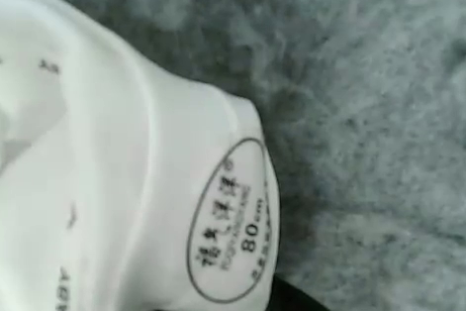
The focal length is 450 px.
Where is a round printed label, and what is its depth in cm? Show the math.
Pixel: (230, 221)
Endpoints: (193, 218), (270, 222)
Apparent size = √((270 - 193)² + (222 - 218)²) = 77 px
True size ≈ 1.7 cm
Depth = focal length · true size / apparent size = 450 · 1.7 / 77 = 9.9 cm
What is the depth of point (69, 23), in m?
0.082
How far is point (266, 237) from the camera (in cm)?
9.8
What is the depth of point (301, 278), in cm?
11.0
